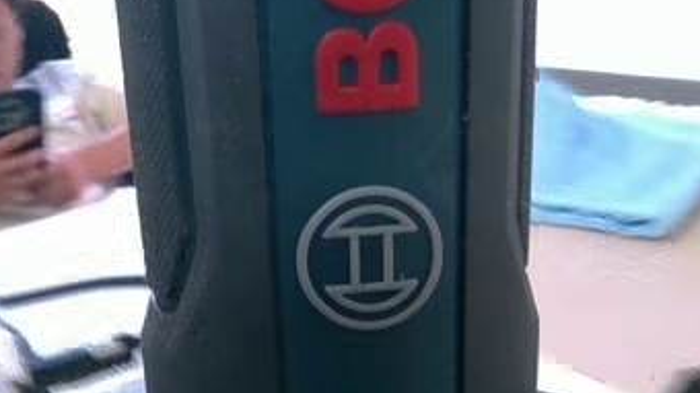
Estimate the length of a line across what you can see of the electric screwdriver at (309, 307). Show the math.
True span: about 3.3 cm
Endpoints: (153, 307), (532, 307)
Apparent span = 532 - 153 = 379 px
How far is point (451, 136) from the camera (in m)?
0.063
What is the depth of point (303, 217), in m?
0.063
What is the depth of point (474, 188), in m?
0.064
